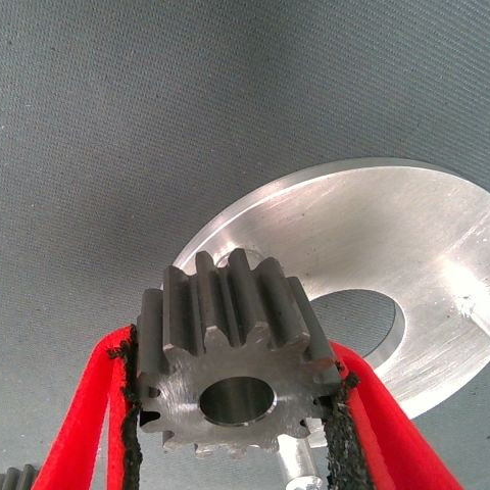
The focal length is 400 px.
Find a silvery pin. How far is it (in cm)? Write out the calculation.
Location: (301, 476)
Opposite edges: (281, 467), (313, 460)
Span in pixels = sqrt((313 - 281)^2 + (467 - 460)^2) = 33 px
True span: about 1.3 cm
Distance from the camera = focal length * true span / span in pixels = 400 * 1.3 / 33 = 15.8 cm
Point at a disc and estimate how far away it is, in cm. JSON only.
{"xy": [365, 235], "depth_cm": 12.1}
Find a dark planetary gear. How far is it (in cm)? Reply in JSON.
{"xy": [228, 348], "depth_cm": 7.2}
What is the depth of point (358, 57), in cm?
10.0
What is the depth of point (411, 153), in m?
0.12
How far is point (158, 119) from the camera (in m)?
0.10
